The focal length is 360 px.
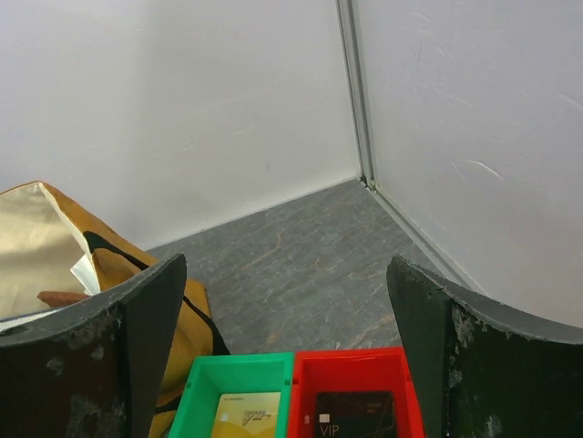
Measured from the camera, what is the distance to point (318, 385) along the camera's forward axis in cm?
39.9

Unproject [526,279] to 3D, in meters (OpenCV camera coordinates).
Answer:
(0.277, 0.069, 0.414)

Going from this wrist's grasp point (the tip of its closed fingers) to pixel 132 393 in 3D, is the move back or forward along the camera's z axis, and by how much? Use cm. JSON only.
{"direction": "back", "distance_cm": 5.0}

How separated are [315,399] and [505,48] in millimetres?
405

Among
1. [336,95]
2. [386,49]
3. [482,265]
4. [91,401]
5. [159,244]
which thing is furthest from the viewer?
[159,244]

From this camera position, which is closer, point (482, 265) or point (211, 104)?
point (482, 265)

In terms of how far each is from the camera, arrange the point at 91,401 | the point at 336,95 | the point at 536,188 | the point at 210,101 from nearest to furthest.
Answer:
the point at 91,401 → the point at 536,188 → the point at 210,101 → the point at 336,95

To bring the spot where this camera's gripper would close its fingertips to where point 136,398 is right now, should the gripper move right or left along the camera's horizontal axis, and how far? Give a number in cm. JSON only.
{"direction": "left", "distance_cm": 4.2}

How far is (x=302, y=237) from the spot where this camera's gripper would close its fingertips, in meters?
0.528

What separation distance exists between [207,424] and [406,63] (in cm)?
54.5

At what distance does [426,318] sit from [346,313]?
0.419 m

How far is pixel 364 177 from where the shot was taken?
820mm

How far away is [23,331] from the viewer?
0.076 m

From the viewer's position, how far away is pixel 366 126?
74.5 cm

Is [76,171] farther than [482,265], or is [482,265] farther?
[76,171]

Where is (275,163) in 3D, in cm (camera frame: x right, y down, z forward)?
(-3.1, -12.2, 77.1)

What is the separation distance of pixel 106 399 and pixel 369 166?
2.507ft

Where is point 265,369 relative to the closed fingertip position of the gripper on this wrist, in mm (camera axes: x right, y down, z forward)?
(-25, 150, 253)

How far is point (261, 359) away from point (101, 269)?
193 mm

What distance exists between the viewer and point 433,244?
1.940ft

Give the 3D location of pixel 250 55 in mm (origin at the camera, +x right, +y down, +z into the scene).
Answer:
(-71, -302, 651)

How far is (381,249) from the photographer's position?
601mm

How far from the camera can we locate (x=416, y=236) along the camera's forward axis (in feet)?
1.998

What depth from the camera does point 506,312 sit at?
86 millimetres

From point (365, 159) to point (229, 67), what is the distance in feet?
1.134

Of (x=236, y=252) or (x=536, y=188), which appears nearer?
(x=536, y=188)

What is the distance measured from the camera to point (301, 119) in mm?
736
